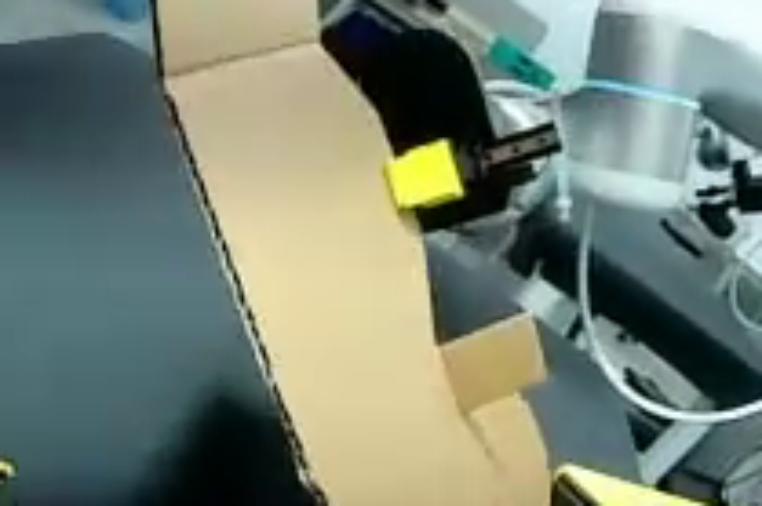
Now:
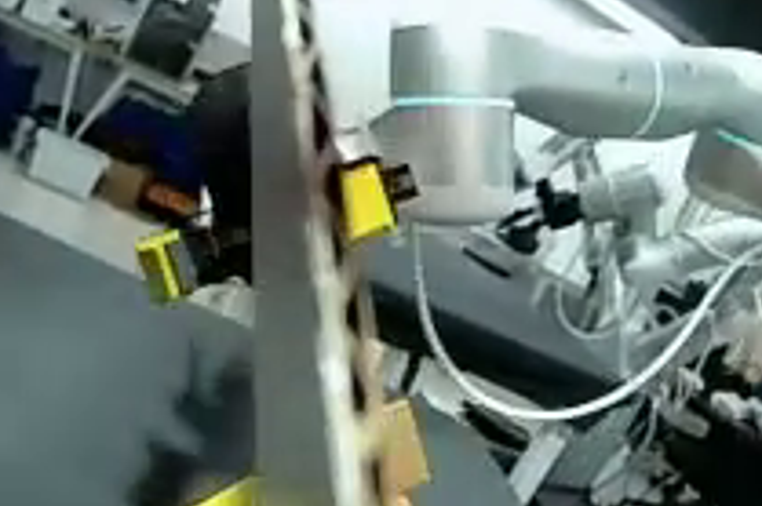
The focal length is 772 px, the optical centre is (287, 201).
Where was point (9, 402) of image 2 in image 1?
[191, 254]
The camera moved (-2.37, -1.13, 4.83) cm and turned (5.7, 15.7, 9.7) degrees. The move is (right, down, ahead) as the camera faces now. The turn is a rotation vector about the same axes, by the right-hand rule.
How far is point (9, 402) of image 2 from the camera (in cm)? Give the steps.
Match in image 1: (191, 254)
Lens distortion: too large to triangulate
Depth ≈ 41.7 cm
